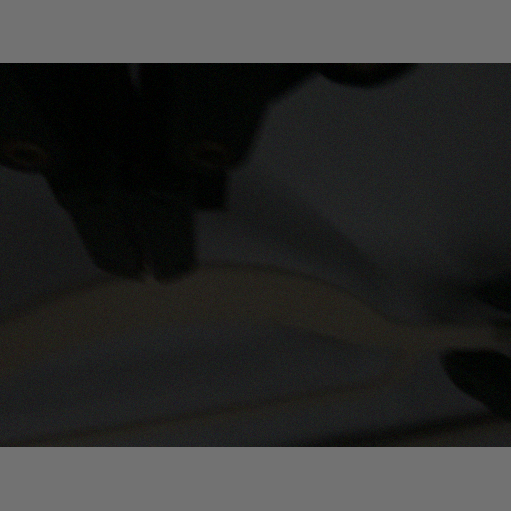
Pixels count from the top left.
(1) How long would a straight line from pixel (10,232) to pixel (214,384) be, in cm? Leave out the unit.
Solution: 8.8
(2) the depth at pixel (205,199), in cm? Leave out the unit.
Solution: 8.9
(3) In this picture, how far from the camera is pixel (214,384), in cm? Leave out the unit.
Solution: 18.3
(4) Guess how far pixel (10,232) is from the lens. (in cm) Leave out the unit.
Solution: 13.5
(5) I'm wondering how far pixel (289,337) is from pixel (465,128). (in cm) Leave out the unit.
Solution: 8.4
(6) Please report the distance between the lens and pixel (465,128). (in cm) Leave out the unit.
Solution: 16.0
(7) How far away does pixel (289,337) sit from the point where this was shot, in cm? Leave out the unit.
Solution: 18.0
